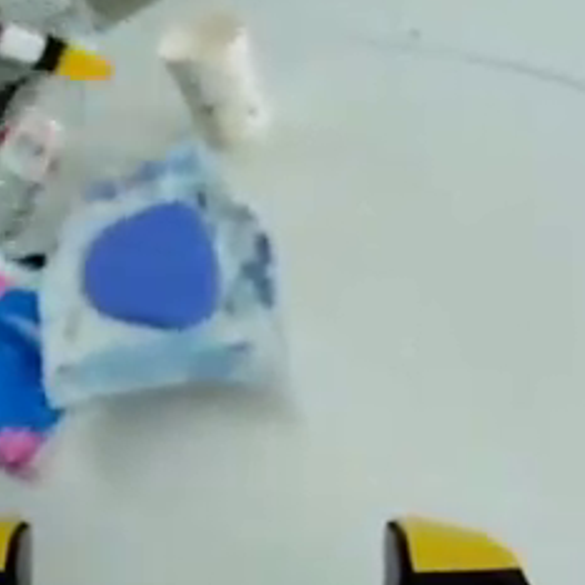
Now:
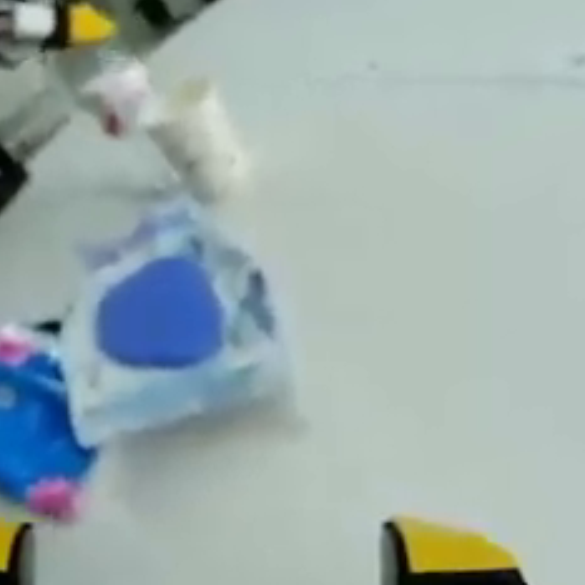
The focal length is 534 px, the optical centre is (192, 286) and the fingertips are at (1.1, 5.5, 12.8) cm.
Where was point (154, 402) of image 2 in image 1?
[133, 366]
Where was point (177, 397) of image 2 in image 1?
[158, 365]
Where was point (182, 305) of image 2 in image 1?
[177, 258]
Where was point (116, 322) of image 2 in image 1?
[104, 268]
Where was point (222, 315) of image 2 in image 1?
[219, 277]
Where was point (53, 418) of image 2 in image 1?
[24, 365]
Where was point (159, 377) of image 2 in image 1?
[142, 338]
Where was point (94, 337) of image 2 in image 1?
[78, 281]
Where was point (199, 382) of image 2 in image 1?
[184, 352]
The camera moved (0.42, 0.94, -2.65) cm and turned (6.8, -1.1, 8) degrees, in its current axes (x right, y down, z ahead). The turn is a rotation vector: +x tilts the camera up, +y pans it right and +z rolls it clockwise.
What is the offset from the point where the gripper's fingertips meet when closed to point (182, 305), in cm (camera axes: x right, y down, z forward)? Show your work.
Same point in image 1: (177, 258)
Lens distortion: small
Without the rotation = (177, 258) rotated by (-6.8, 1.1, -8) degrees = (188, 323)
Shift in y = 323 - 305 = 18 px
Pixels from centre = 323 - 286 = 37 px
Depth = (focal length · move down - pixels from centre · move ahead) / shift = (534 · 0.94 - 37 · (-2.65)) / 18 = (501.96 - (-98.05)) / 18 = 600.01 / 18 = 33.3 cm
Right of the camera = (x - centre x) · depth / focal length = (182 - 192) · 33.3 / 534 = -0.6 cm
Down from the camera = (y - centre y) · depth / focal length = (305 - 286) · 33.3 / 534 = 1.2 cm
Offset = (right, down, depth) - fingertips = (-0.6, 1.2, 33.3) - (1.1, 5.5, 12.8) = (-1.7, -4.3, 20.5) cm
Between the fingers? no
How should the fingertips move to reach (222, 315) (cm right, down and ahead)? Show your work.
Same point in image 1: (219, 277)
Lens distortion: small
Without the rotation = (219, 277) rotated by (-6.8, 1.1, -8) degrees = (232, 336)
Shift in y = 336 - 315 = 21 px
Pixels from centre = 336 - 286 = 50 px
Depth = (focal length · move down - pixels from centre · move ahead) / shift = (534 · 0.94 - 50 · (-2.65)) / 21 = (501.96 - (-132.5)) / 21 = 634.46 / 21 = 30.2 cm
Right of the camera = (x - centre x) · depth / focal length = (222 - 192) · 30.2 / 534 = 1.7 cm
Down from the camera = (y - centre y) · depth / focal length = (315 - 286) · 30.2 / 534 = 1.6 cm
Offset = (right, down, depth) - fingertips = (1.7, 1.6, 30.2) - (1.1, 5.5, 12.8) = (0.6, -3.9, 17.4) cm
Between the fingers? no
